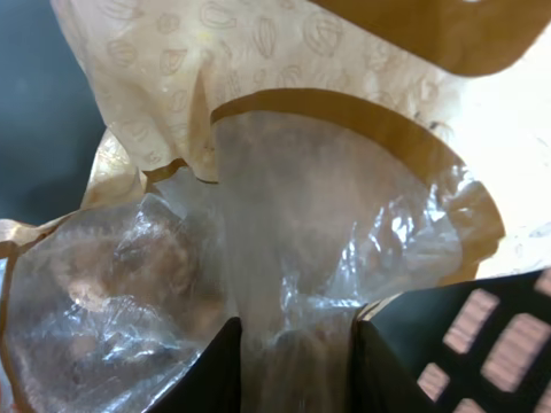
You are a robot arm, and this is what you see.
[request] Can you see whether the spot at pixel column 46, row 45 or the spot at pixel column 493, row 376 is farther from the camera?
[reply] the spot at pixel column 46, row 45
[request] distance camera the spot at pixel column 26, row 59
Report lengths in cm. No need to be exact.
[reply] around 15 cm
[request] What distance is the spot at pixel column 496, row 336 from the camera at? Report lengths in cm. No need to be exact.
[reply] around 13 cm
[request] Please report the distance between the lens and the spot at pixel column 56, row 77. Report lengths in cm. No need to be exact.
[reply] around 15 cm
[request] I'd like to know which is nearer the camera: the spot at pixel column 231, row 373 or the spot at pixel column 66, row 106.
[reply] the spot at pixel column 231, row 373
[request] Q: distance between the spot at pixel column 56, row 77 and the spot at pixel column 66, row 106? Report lengths in cm. No need to be exact.
[reply] around 1 cm
[request] I want to know how far the spot at pixel column 26, row 59 is from the spot at pixel column 46, row 45. Report lengths in cm. No need to be exact.
[reply] around 1 cm
